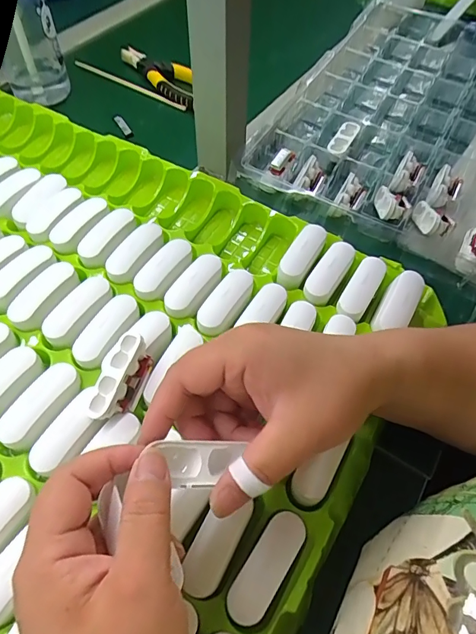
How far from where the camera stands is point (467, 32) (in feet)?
2.016

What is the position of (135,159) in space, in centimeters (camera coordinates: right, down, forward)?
(-11.0, -16.9, 46.4)

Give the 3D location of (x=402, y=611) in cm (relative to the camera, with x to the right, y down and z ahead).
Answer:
(8.1, 14.5, 21.3)

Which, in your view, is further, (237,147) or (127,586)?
(237,147)

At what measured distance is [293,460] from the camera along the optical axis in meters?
0.218

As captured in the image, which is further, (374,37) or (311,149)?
(374,37)

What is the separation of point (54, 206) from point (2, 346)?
0.497 ft

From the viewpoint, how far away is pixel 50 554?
183mm

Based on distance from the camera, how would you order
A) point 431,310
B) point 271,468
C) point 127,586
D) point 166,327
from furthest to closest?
point 431,310
point 166,327
point 271,468
point 127,586

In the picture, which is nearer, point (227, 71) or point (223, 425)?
point (223, 425)

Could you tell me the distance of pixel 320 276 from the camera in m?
0.364

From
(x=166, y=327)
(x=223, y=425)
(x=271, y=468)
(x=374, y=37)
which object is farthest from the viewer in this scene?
(x=374, y=37)

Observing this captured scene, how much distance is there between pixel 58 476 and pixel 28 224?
274 mm

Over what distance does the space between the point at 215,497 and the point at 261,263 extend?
251 mm

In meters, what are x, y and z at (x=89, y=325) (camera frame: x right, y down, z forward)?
(-0.115, 0.007, 0.339)

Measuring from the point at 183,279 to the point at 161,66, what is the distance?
38.2 cm

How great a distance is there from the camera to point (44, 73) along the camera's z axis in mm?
543

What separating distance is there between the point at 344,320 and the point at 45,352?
23.8cm

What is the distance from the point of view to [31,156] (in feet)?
1.623

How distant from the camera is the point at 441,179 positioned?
0.472m

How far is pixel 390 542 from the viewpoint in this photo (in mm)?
258

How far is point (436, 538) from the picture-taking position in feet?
0.760

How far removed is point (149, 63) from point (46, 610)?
61.9 cm
